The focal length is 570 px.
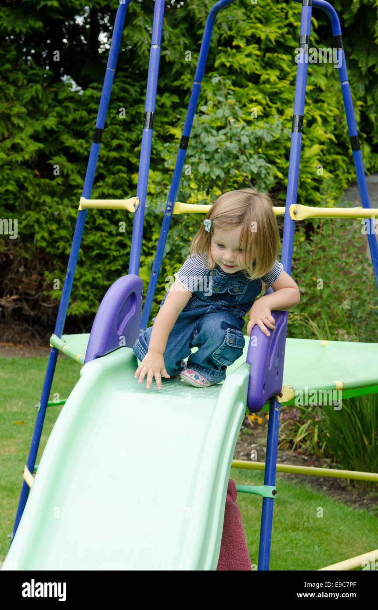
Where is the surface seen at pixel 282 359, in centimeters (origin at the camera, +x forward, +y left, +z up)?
(168, -28, -16)

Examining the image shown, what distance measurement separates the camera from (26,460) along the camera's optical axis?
131 inches

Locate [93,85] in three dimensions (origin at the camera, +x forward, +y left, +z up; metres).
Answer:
(5.11, 0.86, 1.98)

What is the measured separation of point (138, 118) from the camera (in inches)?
204

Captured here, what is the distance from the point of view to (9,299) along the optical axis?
5184 mm

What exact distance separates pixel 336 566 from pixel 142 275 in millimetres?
3045

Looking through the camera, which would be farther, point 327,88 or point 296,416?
point 327,88

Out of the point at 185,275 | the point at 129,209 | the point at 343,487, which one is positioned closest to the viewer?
the point at 185,275

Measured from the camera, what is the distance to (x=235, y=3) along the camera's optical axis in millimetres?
4684

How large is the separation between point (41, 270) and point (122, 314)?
3748 mm

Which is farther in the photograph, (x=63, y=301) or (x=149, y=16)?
(x=149, y=16)

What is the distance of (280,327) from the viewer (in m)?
1.63

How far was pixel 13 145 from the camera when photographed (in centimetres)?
519

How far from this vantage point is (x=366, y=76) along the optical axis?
5172 millimetres

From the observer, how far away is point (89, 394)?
1.50 m

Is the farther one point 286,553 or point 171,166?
point 171,166

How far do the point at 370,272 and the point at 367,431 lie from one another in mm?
1177

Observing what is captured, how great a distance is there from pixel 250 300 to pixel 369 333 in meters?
1.88

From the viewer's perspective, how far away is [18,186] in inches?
206

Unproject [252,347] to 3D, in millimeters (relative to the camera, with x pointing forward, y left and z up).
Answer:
(1541, -173, -115)

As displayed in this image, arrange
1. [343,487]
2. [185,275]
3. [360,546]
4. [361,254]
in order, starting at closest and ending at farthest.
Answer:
[185,275]
[360,546]
[343,487]
[361,254]

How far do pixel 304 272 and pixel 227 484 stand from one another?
2.61 m

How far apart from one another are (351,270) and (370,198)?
203 centimetres
